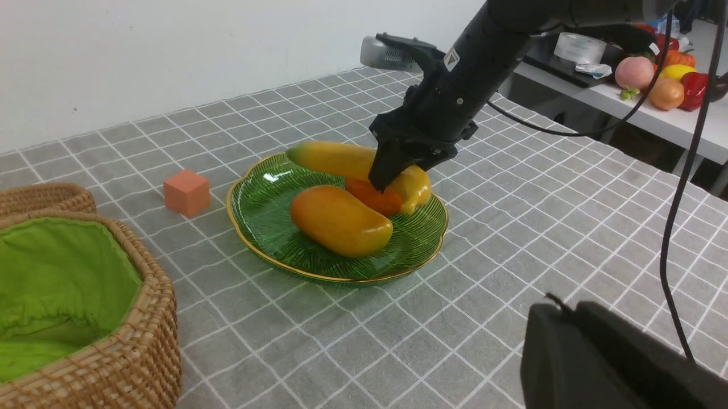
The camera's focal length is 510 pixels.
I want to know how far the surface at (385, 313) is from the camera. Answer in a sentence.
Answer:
It's 54.0 cm away.
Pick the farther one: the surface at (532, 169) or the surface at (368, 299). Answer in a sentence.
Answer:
The farther one is the surface at (532, 169).
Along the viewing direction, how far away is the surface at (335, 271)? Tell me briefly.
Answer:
Looks like 57.8 cm.
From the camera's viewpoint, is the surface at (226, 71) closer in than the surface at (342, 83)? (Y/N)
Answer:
Y.
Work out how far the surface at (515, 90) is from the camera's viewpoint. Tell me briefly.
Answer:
146.4 cm.
